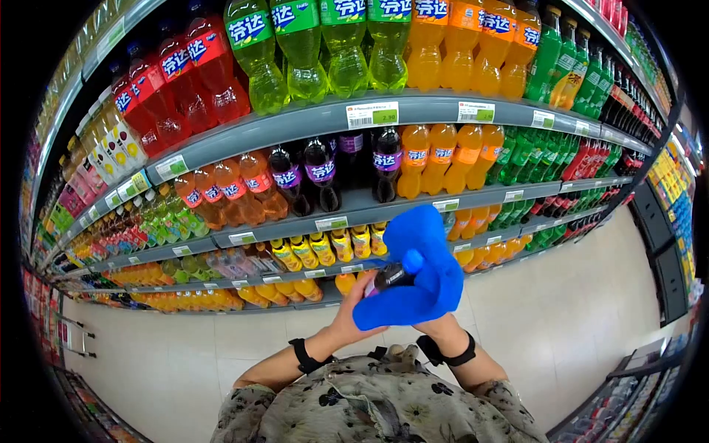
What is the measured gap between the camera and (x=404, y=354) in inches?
17.46

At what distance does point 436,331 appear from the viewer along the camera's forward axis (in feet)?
0.932

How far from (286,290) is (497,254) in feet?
3.605

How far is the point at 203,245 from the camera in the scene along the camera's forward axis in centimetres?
55.1

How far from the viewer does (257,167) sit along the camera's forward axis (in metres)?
0.417

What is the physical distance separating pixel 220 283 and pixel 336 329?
77.4 cm

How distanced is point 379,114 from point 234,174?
0.318m

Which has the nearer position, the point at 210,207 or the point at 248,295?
the point at 210,207

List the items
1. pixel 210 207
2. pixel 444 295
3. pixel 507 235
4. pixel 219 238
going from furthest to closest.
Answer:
pixel 507 235 → pixel 219 238 → pixel 210 207 → pixel 444 295

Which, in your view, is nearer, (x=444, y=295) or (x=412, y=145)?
(x=444, y=295)

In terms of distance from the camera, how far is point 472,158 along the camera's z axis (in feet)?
1.512

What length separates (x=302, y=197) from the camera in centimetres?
51.3

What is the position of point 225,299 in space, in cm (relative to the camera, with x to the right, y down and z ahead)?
(-71.9, 37.7, 97.4)

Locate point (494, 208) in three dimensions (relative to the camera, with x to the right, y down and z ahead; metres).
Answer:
(0.478, -0.067, 0.735)

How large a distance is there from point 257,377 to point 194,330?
1.386 metres

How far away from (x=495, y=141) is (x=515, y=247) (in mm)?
843

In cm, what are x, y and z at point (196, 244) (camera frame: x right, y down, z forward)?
(-50.6, 5.3, 54.5)

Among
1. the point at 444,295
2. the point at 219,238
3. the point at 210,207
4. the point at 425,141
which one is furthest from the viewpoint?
the point at 219,238

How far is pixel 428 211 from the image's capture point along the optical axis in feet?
1.027

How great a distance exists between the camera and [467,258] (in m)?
1.049

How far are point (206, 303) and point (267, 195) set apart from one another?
96.7 centimetres

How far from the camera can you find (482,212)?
2.417ft

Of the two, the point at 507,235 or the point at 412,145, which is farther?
the point at 507,235
